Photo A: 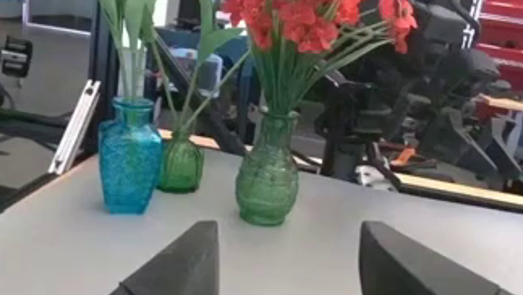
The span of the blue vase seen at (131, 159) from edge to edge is 7 cm.
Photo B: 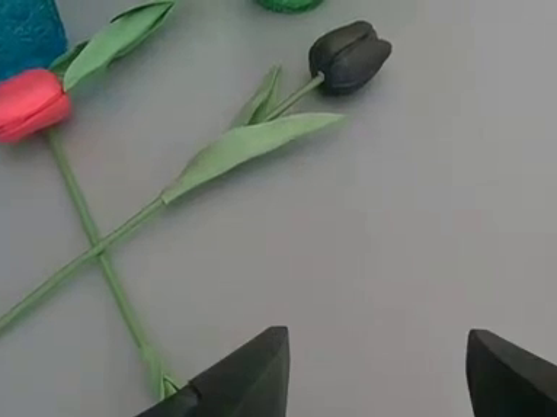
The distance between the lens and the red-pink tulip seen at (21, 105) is 23 cm.
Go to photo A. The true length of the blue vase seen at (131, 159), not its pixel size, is 13 cm.
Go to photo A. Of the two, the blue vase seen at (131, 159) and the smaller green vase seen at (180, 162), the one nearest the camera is the blue vase.
